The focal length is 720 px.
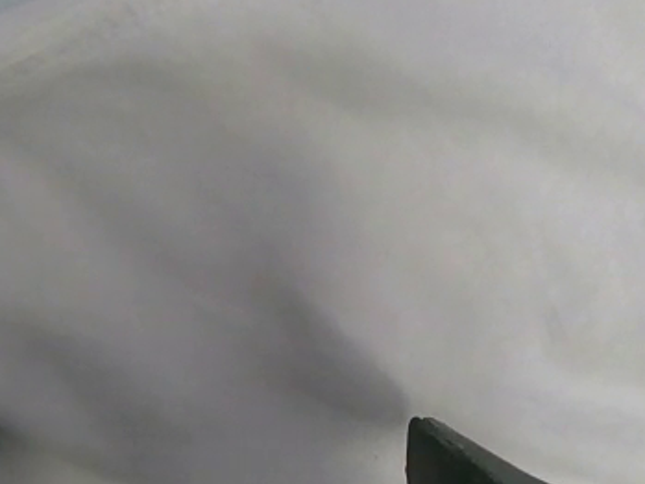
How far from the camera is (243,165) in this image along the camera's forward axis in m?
0.15

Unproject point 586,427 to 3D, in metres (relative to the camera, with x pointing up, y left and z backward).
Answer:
(-0.045, -0.063, -0.178)

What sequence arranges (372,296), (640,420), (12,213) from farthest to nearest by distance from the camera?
(640,420) → (372,296) → (12,213)

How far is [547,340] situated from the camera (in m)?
0.17

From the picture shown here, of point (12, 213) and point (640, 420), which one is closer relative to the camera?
point (12, 213)

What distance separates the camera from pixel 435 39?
0.497ft

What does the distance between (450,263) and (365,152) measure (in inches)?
1.23

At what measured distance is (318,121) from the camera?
0.15 m

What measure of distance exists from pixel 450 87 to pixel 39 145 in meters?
0.08

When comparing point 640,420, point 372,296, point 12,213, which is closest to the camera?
point 12,213

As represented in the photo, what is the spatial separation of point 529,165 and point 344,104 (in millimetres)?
43

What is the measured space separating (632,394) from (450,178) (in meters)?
0.07

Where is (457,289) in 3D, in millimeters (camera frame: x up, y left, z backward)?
(-11, -29, -163)

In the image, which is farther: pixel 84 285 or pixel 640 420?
pixel 640 420

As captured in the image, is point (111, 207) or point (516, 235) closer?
point (111, 207)

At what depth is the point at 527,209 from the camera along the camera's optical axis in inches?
6.43

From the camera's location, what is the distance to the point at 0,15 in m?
0.13

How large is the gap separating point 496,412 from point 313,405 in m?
0.04

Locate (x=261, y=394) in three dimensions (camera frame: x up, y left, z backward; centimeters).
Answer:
(-3.3, 1.3, -15.5)

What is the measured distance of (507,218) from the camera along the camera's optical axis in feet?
0.53

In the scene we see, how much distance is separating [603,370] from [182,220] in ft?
0.34

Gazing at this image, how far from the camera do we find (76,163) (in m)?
0.14

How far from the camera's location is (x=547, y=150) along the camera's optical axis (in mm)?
162
